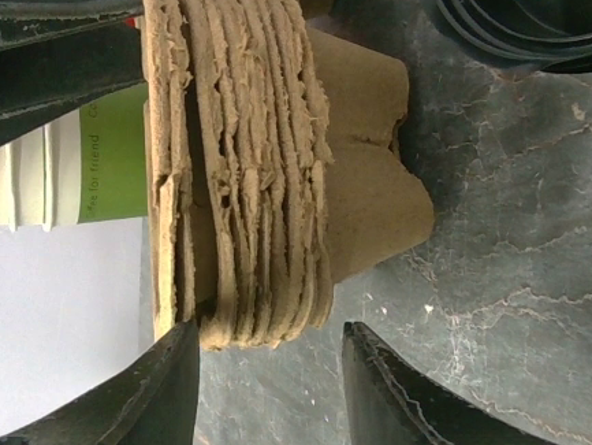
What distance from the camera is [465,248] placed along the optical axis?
0.182 meters

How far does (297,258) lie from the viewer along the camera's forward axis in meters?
0.152

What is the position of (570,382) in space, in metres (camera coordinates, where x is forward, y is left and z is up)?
(0.147, -0.069, -0.040)

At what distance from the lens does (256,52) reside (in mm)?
152

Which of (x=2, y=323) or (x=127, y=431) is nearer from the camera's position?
(x=127, y=431)

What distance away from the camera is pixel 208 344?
0.161m

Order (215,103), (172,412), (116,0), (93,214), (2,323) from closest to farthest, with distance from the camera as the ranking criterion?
(172,412) → (215,103) → (116,0) → (93,214) → (2,323)

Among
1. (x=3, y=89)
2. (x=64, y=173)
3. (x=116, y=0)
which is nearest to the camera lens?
(x=116, y=0)

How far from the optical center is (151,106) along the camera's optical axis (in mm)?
148

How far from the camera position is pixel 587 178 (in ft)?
0.472

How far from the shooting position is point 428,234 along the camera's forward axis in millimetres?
192

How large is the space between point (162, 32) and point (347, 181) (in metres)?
0.064

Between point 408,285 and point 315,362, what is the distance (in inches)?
3.27

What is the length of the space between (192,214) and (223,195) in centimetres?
1.0

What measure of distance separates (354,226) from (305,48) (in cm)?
4.9

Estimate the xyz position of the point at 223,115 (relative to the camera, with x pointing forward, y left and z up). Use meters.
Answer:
(0.147, 0.018, 0.026)

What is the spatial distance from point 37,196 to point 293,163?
0.183 metres

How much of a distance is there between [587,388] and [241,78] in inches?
4.48

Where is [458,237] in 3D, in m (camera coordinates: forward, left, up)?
(0.184, -0.050, -0.005)

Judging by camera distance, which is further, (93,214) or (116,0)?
(93,214)

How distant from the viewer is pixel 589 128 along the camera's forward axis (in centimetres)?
14.4

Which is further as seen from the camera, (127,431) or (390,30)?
(390,30)

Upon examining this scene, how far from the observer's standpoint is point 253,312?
154 millimetres
